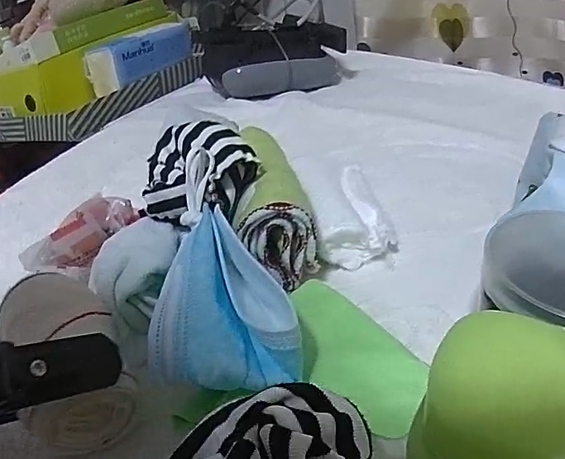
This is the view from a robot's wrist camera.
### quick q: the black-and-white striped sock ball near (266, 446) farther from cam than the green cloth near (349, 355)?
no

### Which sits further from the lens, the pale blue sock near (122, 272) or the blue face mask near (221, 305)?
the pale blue sock

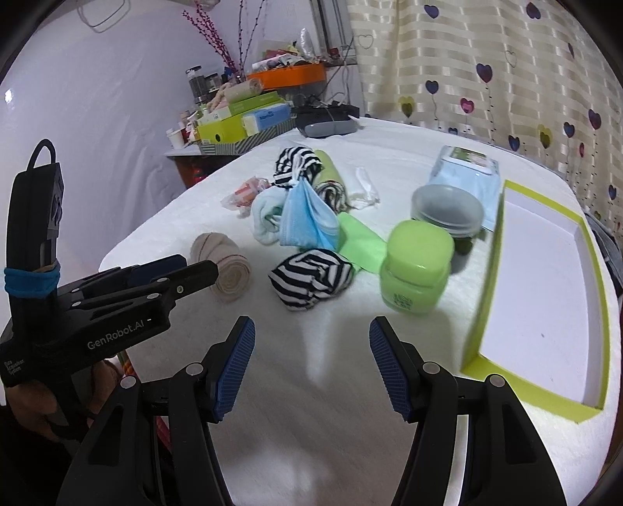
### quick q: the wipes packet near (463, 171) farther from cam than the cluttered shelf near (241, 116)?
no

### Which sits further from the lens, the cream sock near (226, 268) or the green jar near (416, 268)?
the cream sock

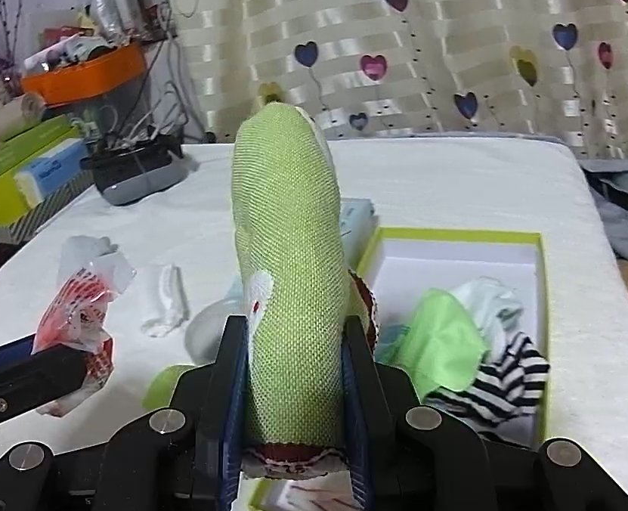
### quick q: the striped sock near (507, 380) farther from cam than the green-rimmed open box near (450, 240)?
no

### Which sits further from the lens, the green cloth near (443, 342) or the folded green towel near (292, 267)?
the green cloth

